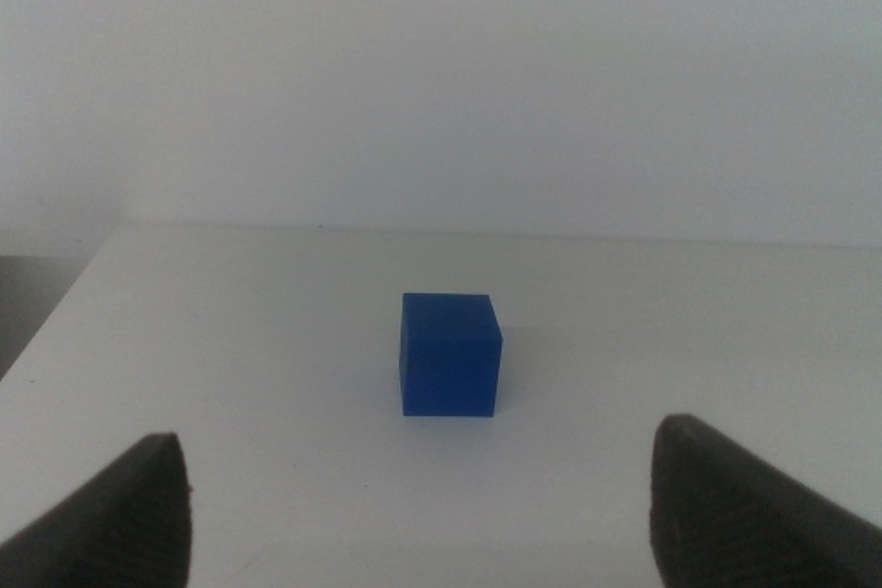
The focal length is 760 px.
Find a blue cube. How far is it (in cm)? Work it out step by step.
Pixel: (453, 337)
Edge pixels: (450, 295), (450, 415)
Apparent size = 415 − 295 = 120 px
Real size ≈ 6.6 cm
Depth = focal length × real size ÷ apparent size = 760 × 6.6 ÷ 120 = 41.8 cm
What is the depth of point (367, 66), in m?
0.571
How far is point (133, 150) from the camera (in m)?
0.596
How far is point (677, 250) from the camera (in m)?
0.632
